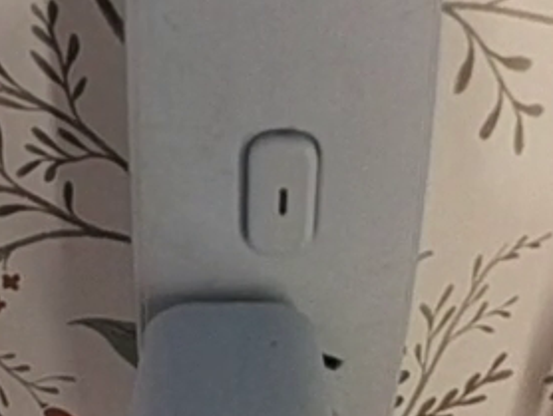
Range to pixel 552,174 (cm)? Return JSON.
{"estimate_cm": 13.2}
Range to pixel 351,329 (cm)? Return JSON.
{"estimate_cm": 10.8}
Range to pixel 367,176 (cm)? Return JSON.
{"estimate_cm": 9.7}
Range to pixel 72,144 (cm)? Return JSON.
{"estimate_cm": 11.8}
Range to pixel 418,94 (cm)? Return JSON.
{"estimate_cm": 9.4}
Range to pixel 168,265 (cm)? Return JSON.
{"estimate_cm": 9.9}
